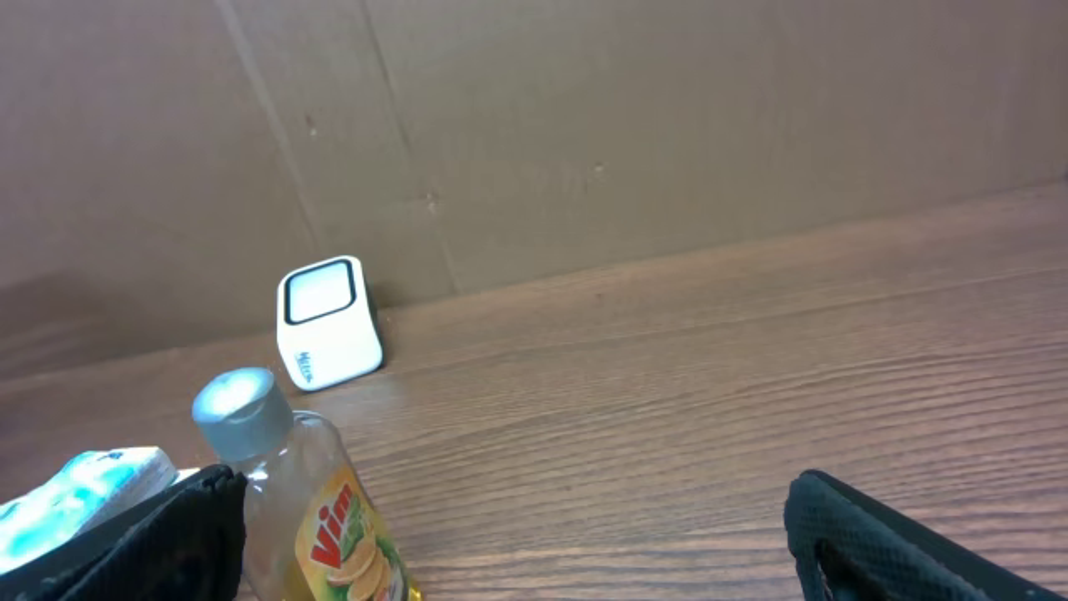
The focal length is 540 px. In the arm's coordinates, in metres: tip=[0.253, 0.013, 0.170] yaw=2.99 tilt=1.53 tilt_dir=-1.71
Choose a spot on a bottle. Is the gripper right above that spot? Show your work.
Bottle: at (321, 550)
Going straight down, the gripper lands: below the image
Error right in the image: about -0.111 m
Error up in the image: about 0.081 m
Image right, in the arm's axes = (cos(yaw), sin(yaw)) = (cos(2.99), sin(2.99)) = (-0.989, 0.151)
Image up, in the arm's axes = (-sin(yaw), cos(yaw)) = (-0.151, -0.989)
Move = error right * image right + error up * image up = -0.111 * (-0.989, 0.151) + 0.081 * (-0.151, -0.989) = (0.098, -0.097) m
Goal = tip + move = (0.253, 0.013) + (0.098, -0.097) = (0.351, -0.084) m
Distance to move = sqrt(0.098^2 + (-0.097)^2) = 0.138 m
Lined up (within 0.02 m)? 0.138 >= 0.02, so no
